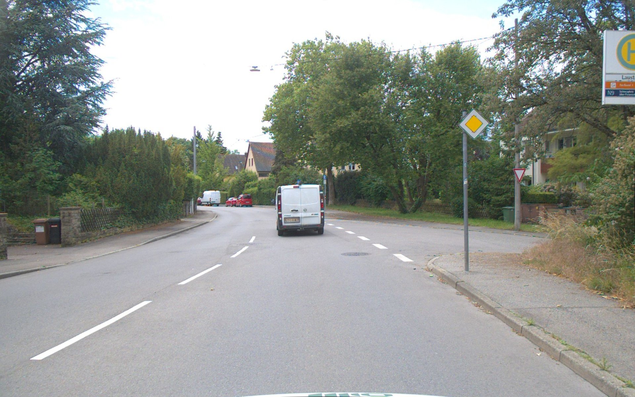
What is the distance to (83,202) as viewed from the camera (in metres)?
21.6

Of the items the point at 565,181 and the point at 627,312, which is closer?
the point at 627,312

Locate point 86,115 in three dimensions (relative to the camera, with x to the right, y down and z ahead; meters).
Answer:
(-10.34, -3.34, 23.40)

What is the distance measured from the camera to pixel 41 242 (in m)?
19.4

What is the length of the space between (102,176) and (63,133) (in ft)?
13.7

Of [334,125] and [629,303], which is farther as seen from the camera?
[334,125]

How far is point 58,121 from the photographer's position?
25127mm

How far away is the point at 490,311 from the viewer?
23.9ft

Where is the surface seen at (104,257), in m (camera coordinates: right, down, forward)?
(-6.46, 1.76, 15.78)

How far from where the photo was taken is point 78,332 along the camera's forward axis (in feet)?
20.3

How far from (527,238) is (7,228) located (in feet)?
67.0

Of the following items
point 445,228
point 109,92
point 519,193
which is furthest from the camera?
point 519,193

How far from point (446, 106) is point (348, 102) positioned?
6.41m

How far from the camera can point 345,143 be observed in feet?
115

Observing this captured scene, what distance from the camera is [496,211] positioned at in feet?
114

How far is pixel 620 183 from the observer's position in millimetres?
8823

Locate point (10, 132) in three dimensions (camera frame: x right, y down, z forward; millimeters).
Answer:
(-14167, -2717, 24213)

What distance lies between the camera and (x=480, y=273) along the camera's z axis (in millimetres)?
9809

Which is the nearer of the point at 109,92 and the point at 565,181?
the point at 565,181

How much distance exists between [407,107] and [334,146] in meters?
5.51

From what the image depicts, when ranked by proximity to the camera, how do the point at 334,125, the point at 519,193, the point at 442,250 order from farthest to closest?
the point at 334,125, the point at 519,193, the point at 442,250

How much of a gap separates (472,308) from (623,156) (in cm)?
353

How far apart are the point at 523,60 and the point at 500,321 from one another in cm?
683
